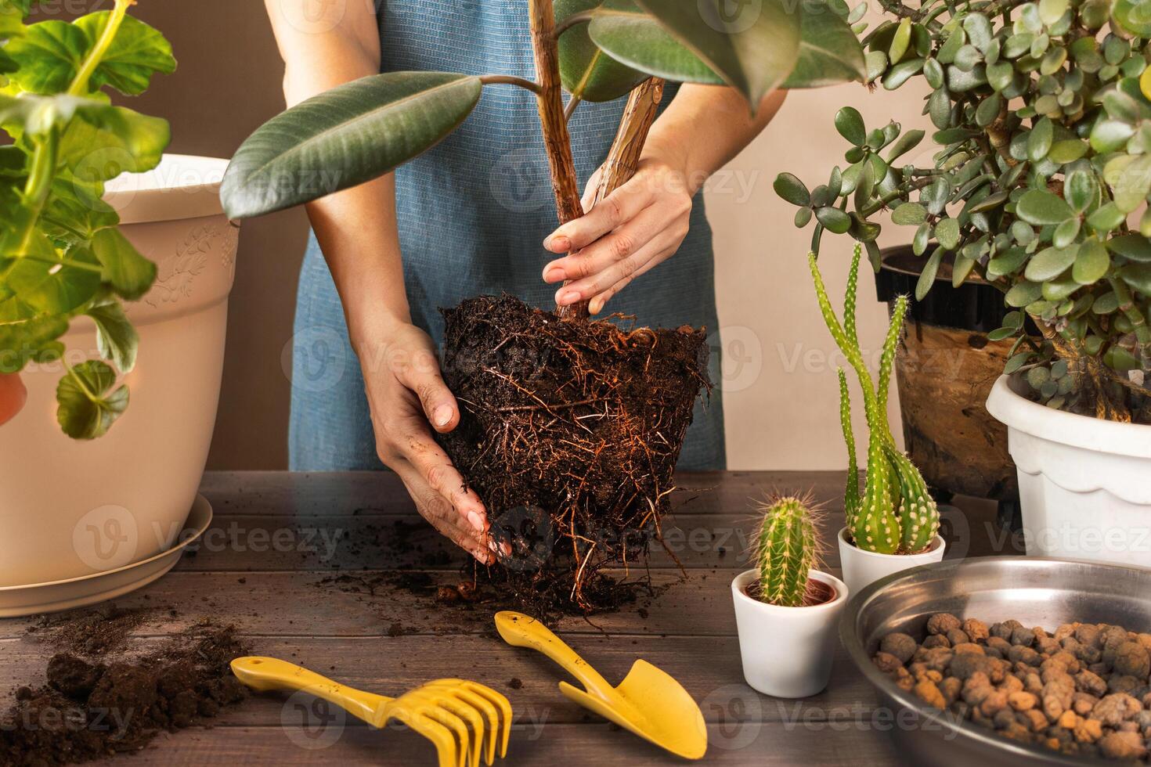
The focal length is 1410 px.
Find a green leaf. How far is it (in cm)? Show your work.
Location: (344, 139)
Edges: (220, 192), (478, 80)
Size in the image = sqrt((478 - 220)^2 + (192 - 80)^2) = 281 px
True size ≈ 16.8 cm
Depth = focal length * true size / size in the image = 1410 * 16.8 / 281 = 84.3 cm
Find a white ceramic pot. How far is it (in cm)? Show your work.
Location: (788, 639)
Edges: (756, 570), (799, 697)
Size in the image = sqrt((799 - 756)^2 + (697 - 570)^2) = 134 px
True size ≈ 8.5 cm
Depth = focal length * true size / size in the image = 1410 * 8.5 / 134 = 89.4 cm
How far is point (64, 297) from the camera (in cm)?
80.3
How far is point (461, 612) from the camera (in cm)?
101.1
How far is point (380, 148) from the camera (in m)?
0.835
